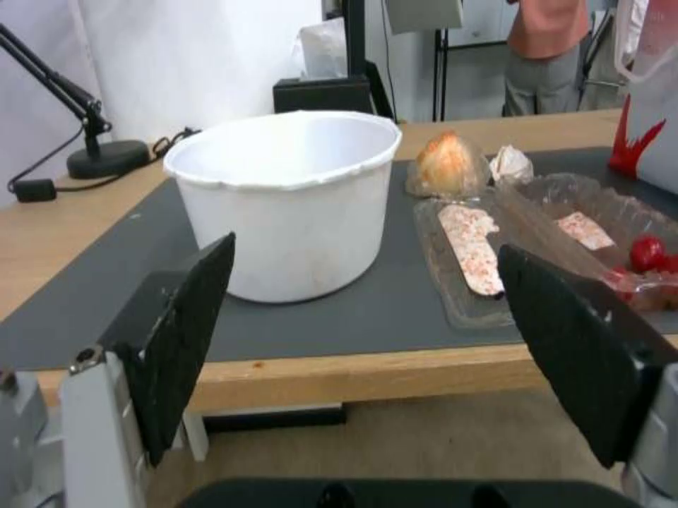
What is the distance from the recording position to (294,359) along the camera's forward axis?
0.26 metres

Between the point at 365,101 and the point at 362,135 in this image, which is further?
the point at 365,101

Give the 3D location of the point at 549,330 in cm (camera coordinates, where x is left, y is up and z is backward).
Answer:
(-6.1, -1.7, -9.9)

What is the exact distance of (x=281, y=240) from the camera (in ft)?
0.89

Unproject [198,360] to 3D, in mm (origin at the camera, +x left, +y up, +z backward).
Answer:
(40, -23, -98)

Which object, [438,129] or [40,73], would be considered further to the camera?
[438,129]

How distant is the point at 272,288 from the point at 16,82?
2.792 feet

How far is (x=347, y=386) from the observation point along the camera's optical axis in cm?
25.1

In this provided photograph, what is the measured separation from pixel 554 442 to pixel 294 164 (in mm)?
1118

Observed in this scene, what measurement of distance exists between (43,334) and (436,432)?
1093mm

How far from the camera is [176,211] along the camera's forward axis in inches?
18.86

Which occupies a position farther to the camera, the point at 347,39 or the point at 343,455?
the point at 343,455

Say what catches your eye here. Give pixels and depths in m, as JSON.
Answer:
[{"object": "bowl", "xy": [289, 201], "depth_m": 0.255}]

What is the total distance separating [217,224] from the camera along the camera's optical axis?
277 millimetres

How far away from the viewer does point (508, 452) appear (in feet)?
3.51

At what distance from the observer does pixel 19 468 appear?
6.6 cm

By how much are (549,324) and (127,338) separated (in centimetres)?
11.1

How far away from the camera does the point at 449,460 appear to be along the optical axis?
106.0 cm
